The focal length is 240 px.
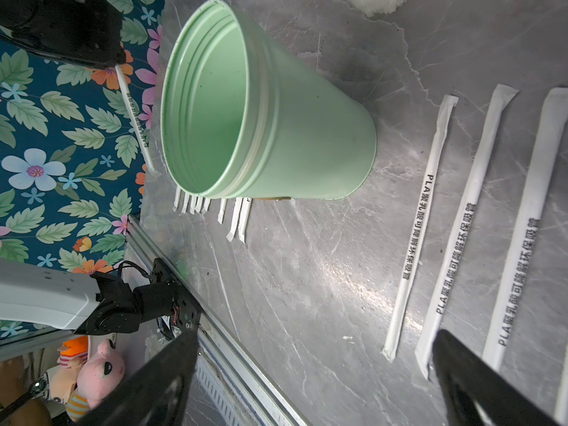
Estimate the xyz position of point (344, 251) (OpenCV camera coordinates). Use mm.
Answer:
(68, 38, 255)

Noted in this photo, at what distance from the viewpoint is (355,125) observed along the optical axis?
197 mm

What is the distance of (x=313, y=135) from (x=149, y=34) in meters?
0.674

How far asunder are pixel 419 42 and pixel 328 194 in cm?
14.9

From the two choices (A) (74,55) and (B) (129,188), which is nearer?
(A) (74,55)

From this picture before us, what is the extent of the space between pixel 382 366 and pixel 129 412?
0.227 meters

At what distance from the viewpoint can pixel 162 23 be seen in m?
0.617

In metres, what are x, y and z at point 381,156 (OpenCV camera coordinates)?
(0.096, -0.052, 0.224)

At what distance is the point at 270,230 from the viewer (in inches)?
13.10

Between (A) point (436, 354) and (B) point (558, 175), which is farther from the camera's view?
(B) point (558, 175)

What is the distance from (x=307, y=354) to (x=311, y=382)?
0.101 feet

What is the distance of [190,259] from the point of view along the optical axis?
1.615ft

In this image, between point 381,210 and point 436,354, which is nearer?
point 436,354

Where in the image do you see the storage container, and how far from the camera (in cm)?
(288, 129), 13.9 cm

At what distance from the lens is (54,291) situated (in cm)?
36.6

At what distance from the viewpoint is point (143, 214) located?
658 millimetres

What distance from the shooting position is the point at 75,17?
0.273 metres

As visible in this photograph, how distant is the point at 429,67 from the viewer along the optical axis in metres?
0.194
